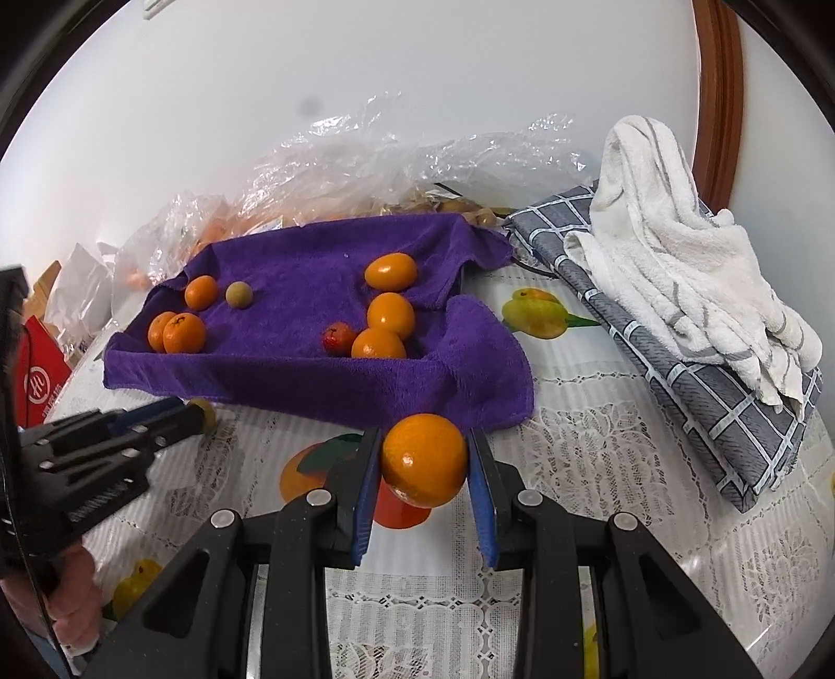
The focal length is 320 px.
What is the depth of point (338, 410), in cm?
17.2
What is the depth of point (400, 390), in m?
0.157
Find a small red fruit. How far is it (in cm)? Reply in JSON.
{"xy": [337, 340], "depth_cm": 20.2}
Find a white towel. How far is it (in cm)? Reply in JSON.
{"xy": [685, 272], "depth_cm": 15.4}
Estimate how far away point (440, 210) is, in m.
0.330
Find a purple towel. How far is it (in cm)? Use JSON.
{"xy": [465, 371], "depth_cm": 15.4}
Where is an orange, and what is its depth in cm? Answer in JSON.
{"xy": [424, 448], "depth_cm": 10.1}
